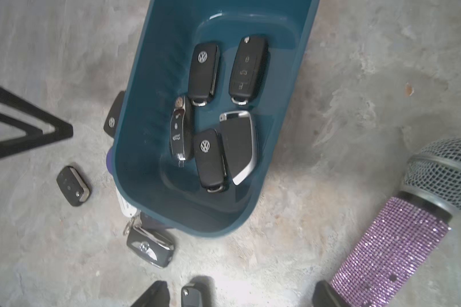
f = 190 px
To reach the glittery purple microphone seen at x=388, y=255, the hand has to go right.
The fingertips would draw level with the glittery purple microphone seen at x=388, y=255 after a forward move of 4.7 centimetres.
